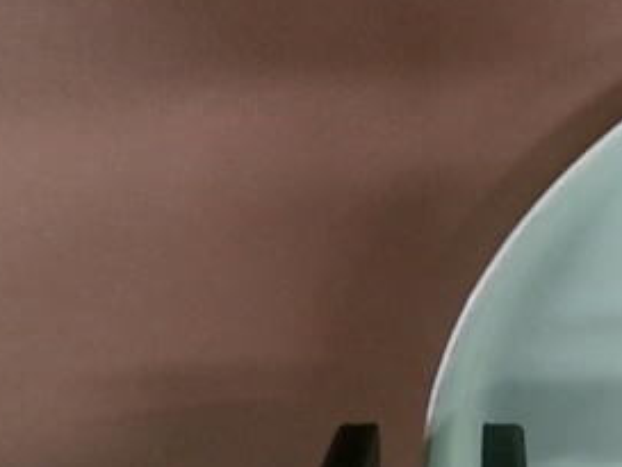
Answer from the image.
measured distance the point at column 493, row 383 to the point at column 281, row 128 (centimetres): 6
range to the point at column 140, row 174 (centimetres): 16
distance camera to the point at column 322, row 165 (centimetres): 16
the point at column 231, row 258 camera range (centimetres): 17
